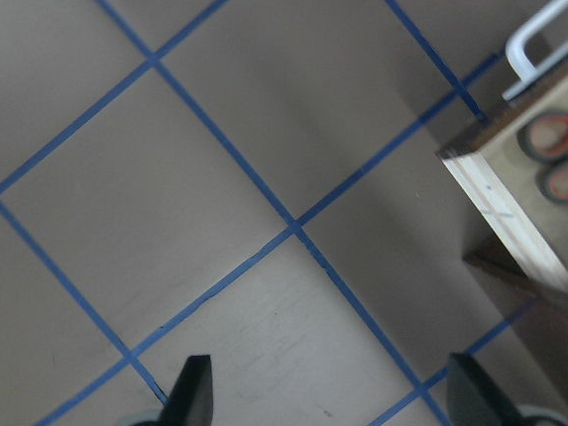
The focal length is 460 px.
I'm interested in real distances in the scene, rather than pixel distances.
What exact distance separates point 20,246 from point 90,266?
0.083 metres

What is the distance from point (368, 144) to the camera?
51.9 centimetres

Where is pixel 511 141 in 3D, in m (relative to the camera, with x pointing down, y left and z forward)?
(-0.054, -0.170, 0.337)

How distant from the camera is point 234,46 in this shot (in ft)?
1.690

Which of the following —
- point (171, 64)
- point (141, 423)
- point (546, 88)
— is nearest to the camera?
point (141, 423)

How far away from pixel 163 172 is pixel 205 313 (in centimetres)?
16.9

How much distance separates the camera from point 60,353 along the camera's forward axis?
0.537 metres

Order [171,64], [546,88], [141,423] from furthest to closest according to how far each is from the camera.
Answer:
[171,64] → [546,88] → [141,423]

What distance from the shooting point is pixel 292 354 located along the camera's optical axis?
535mm

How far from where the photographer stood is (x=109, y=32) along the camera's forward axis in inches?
20.19

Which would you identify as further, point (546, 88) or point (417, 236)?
point (417, 236)

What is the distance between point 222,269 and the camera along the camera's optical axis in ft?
1.736

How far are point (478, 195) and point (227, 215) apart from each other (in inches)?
10.63

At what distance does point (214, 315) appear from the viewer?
0.534 metres

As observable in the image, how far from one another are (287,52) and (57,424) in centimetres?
50.4

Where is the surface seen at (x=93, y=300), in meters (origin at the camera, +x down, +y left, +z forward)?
(0.101, 0.219, 0.534)

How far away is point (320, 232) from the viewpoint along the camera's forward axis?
1.717 feet

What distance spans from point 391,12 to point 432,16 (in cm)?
4.8

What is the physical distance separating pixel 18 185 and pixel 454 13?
0.533 meters

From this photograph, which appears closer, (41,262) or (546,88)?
(546,88)

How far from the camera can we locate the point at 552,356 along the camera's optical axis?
497 millimetres

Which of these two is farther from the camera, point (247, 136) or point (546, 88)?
point (247, 136)

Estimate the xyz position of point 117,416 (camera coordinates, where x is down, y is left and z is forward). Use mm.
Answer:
(234, 191, 535)
